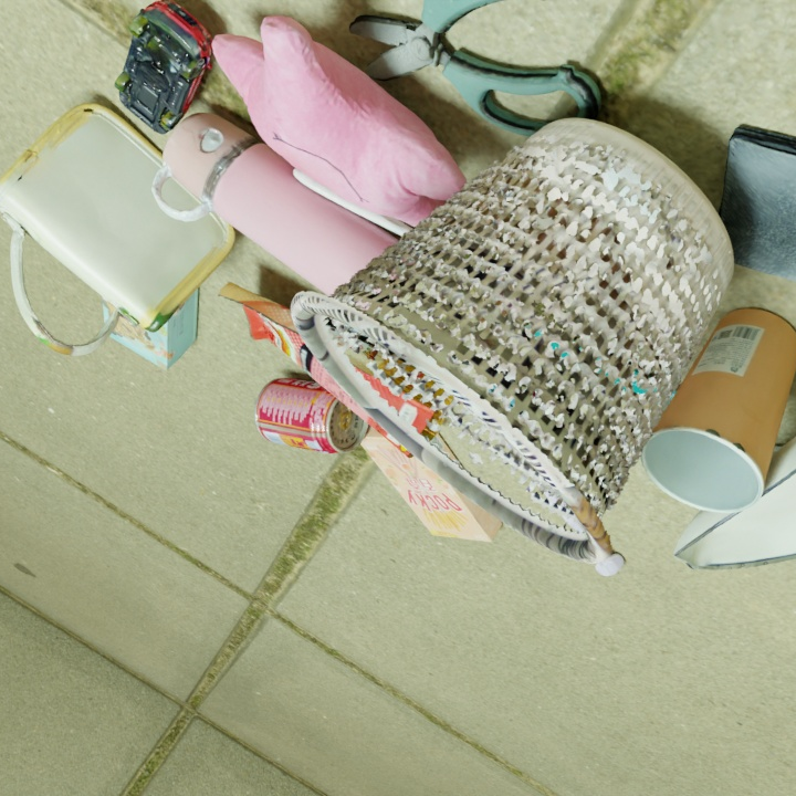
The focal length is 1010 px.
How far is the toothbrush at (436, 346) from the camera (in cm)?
86.9
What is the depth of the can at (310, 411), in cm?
98.5
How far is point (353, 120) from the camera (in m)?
0.633
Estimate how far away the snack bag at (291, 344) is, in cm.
89.8
